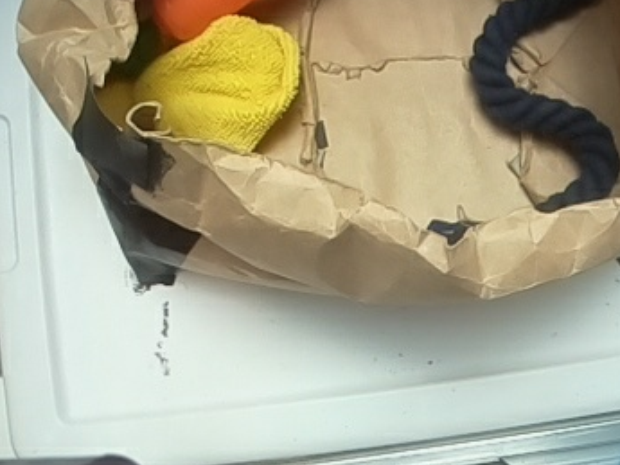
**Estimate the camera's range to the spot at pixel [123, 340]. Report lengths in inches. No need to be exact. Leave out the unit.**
12

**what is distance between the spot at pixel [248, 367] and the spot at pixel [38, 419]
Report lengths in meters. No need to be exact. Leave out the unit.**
0.11

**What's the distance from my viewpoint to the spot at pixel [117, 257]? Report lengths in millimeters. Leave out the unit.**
311

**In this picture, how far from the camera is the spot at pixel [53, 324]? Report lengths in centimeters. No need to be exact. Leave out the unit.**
31

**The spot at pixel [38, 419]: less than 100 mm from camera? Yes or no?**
No.

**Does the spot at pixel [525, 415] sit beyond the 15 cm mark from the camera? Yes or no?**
Yes.

